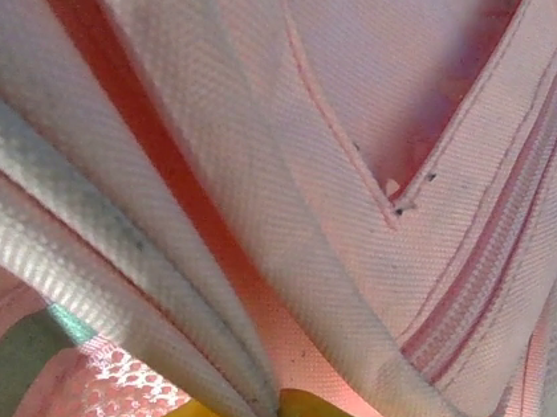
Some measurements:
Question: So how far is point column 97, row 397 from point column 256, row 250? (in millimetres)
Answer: approx 48 millimeters

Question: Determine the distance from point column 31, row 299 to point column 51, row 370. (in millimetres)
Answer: Close to 15 millimeters.

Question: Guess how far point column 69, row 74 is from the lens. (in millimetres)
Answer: Its depth is about 60 millimeters.

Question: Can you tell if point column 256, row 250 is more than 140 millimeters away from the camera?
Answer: No.

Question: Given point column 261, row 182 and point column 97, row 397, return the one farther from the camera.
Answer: Point column 97, row 397, by depth.

